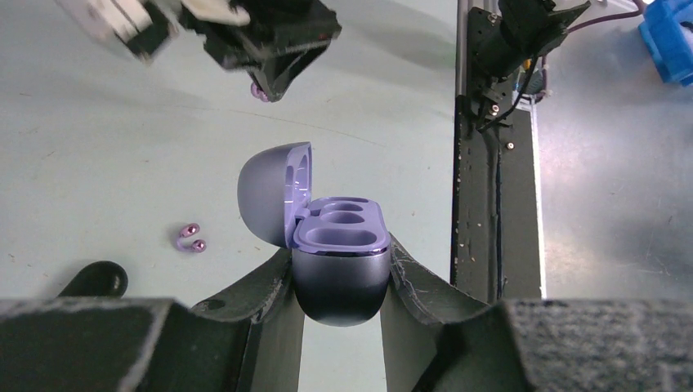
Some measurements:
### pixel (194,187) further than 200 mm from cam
Yes.

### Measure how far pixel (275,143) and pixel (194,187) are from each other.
98 mm.

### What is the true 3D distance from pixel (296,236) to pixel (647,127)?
725 mm.

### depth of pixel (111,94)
360 mm.

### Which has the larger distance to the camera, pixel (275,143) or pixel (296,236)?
Pixel (275,143).

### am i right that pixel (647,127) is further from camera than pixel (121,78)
Yes.

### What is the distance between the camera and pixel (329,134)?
418 mm.

